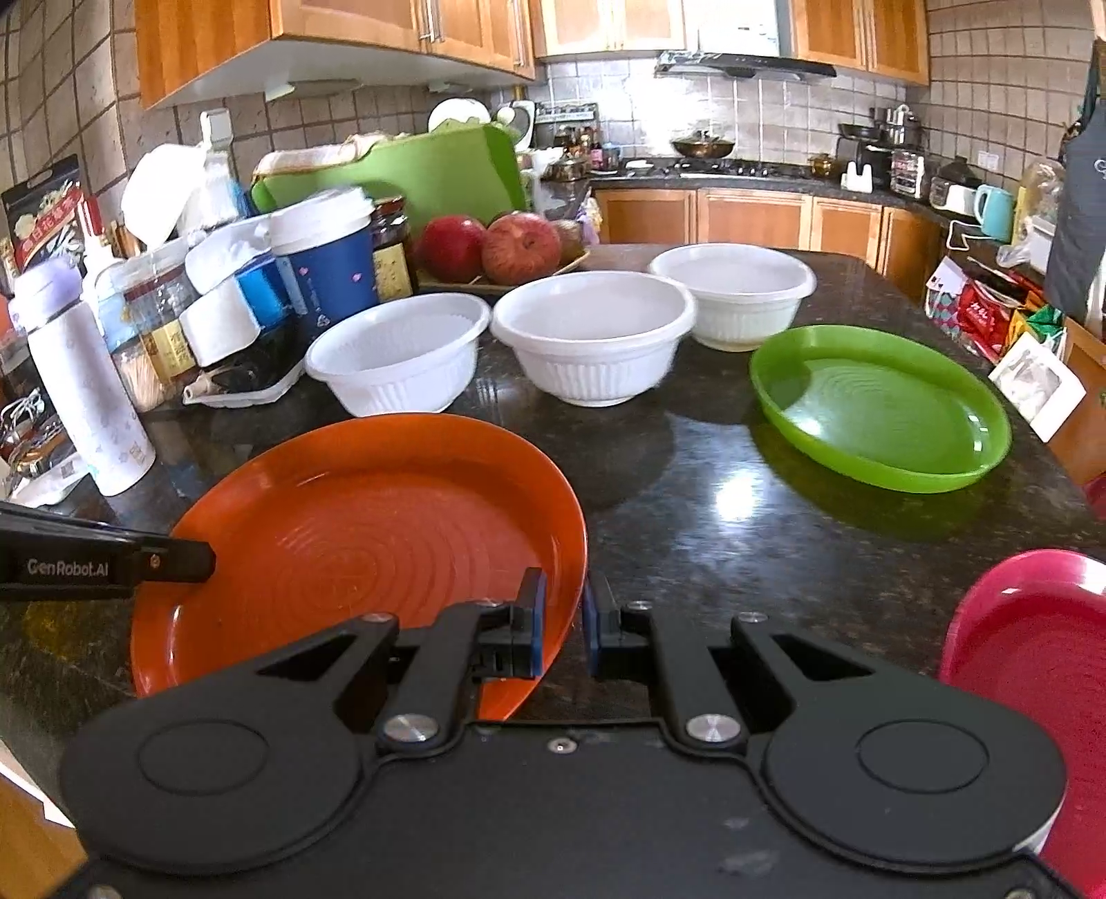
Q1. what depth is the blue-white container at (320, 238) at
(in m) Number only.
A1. 0.317

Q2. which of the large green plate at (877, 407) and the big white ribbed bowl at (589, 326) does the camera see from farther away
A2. big white ribbed bowl

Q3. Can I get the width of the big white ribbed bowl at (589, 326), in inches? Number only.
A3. 4.0

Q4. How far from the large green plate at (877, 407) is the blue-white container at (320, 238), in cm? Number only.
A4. 40.6

